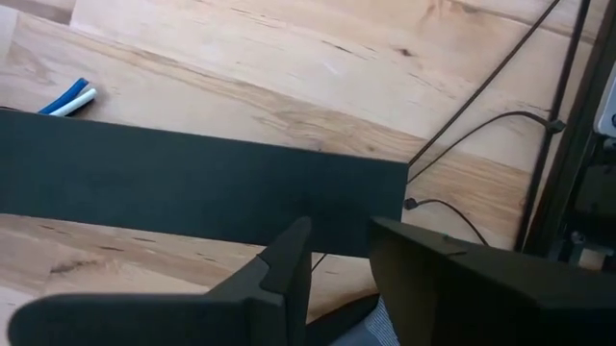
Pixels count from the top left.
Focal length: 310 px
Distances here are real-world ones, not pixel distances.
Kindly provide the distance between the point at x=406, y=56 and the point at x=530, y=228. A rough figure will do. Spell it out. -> fourteen centimetres
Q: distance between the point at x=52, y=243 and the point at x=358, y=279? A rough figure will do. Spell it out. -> twenty centimetres
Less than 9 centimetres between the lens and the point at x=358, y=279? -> no
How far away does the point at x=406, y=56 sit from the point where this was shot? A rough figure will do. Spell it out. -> twenty centimetres
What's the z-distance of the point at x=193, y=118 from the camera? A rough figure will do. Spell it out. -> twenty centimetres
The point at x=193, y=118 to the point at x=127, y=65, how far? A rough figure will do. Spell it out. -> five centimetres
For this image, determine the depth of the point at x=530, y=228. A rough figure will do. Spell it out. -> twenty centimetres
